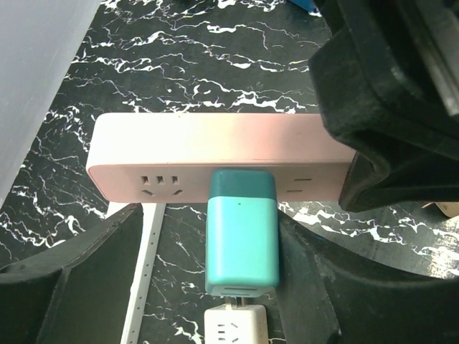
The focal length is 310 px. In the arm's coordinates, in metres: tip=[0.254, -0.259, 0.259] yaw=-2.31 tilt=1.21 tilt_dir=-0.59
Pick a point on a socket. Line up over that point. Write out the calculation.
Socket: at (158, 152)
Spot straight below the gripper: (281, 248)
Offset right in the image ≈ -0.003 m
Offset up in the image ≈ 0.017 m
Image right, in the arm's axes = (cos(yaw), sin(yaw)) = (cos(-2.31), sin(-2.31)) = (-0.674, -0.739)
Image up, in the arm's axes = (-sin(yaw), cos(yaw)) = (0.739, -0.674)
Move = offset right * image right + offset up * image up = -0.003 * (-0.674, -0.739) + 0.017 * (0.739, -0.674) = (0.015, -0.009) m
Target = tip + move = (0.254, -0.259) + (0.015, -0.009) = (0.269, -0.268) m
Distance to move = sqrt(0.015^2 + (-0.009)^2) = 0.017 m
Lined up before moving (within 0.02 m)? 0.017 < 0.02, so yes
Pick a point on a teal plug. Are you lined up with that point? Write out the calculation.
Teal plug: at (242, 258)
Spot straight below the gripper: (281, 248)
Offset right in the image ≈ 0.027 m (measured parallel to the ground, though from here the point appears left of the landing spot)
Offset up in the image ≈ -0.024 m
Image right, in the arm's axes = (cos(yaw), sin(yaw)) = (cos(-2.31), sin(-2.31)) = (-0.674, -0.739)
Image up, in the arm's axes = (-sin(yaw), cos(yaw)) = (0.739, -0.674)
Move = offset right * image right + offset up * image up = 0.027 * (-0.674, -0.739) + (-0.024) * (0.739, -0.674) = (-0.036, -0.004) m
Target = tip + move = (0.254, -0.259) + (-0.036, -0.004) = (0.218, -0.263) m
Distance to move = sqrt((-0.036)^2 + (-0.004)^2) = 0.036 m
Lined up (within 0.02 m)? 0.036 >= 0.02, so no
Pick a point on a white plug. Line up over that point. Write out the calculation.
White plug: at (234, 322)
Spot straight below the gripper: (281, 248)
Offset right in the image ≈ -0.044 m
Offset up in the image ≈ -0.077 m
Image right, in the arm's axes = (cos(yaw), sin(yaw)) = (cos(-2.31), sin(-2.31)) = (-0.674, -0.739)
Image up, in the arm's axes = (-sin(yaw), cos(yaw)) = (0.739, -0.674)
Move = offset right * image right + offset up * image up = -0.044 * (-0.674, -0.739) + (-0.077) * (0.739, -0.674) = (-0.027, 0.084) m
Target = tip + move = (0.254, -0.259) + (-0.027, 0.084) = (0.227, -0.175) m
Distance to move = sqrt((-0.027)^2 + 0.084^2) = 0.088 m
Lined up before moving (within 0.02 m)? 0.088 >= 0.02, so no
